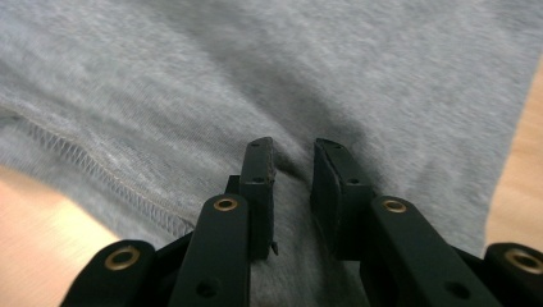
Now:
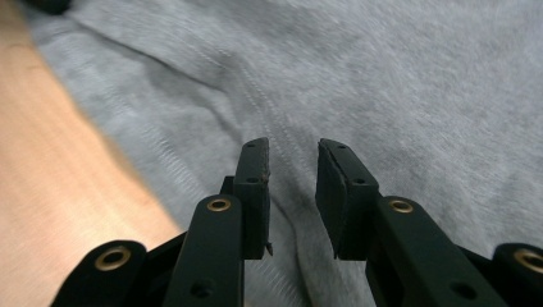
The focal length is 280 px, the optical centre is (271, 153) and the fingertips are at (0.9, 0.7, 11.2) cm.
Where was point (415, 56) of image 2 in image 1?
[331, 26]
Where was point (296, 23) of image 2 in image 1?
out of view
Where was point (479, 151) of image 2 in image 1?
[397, 137]
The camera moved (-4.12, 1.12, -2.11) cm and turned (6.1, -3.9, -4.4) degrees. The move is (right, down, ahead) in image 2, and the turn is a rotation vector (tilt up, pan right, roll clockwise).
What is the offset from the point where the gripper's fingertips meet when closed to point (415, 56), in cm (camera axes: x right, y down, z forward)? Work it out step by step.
Match in image 1: (331, 26)
Lens distortion: small
Without the rotation = (331, 26) rotated by (-6.1, 3.9, 4.4) degrees = (357, 64)
Shift in x = 357 − 415 = -58 px
Pixels from centre = 357 − 271 = 86 px
Depth = (focal length × move right − pixels from centre × move ahead) / shift = (280 × (-4.12) − 86 × (-2.11)) / (-58) = (-1153.6 − (-181.46)) / (-58) = -972.14 / (-58) = 16.8 cm
Right of the camera = (x − centre x) × depth / focal length = (415 − 271) × 16.8 / 280 = 8.6 cm
Down from the camera = (y − centre y) × depth / focal length = (56 − 153) × 16.8 / 280 = -5.8 cm
From the fingertips = (right, down, depth) − fingertips = (8.6, -5.8, 16.8) − (0.9, 0.7, 11.2) = (7.7, -6.5, 5.6) cm
If I closed now, would that point be between the fingertips? no
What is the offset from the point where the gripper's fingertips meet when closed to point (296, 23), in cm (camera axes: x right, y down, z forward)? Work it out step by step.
Match in image 1: out of view, so can't triangulate
Depth ≈ 16.4 cm
Right of the camera = (x − centre x) × depth / focal length = (296 − 271) × 16.4 / 280 = 1.5 cm
Down from the camera = (y − centre y) × depth / focal length = (23 − 153) × 16.4 / 280 = -7.6 cm
From the fingertips = (right, down, depth) − fingertips = (1.5, -7.6, 16.4) − (0.9, 0.7, 11.2) = (0.6, -8.3, 5.2) cm
If I closed now, would that point be between the fingertips? no
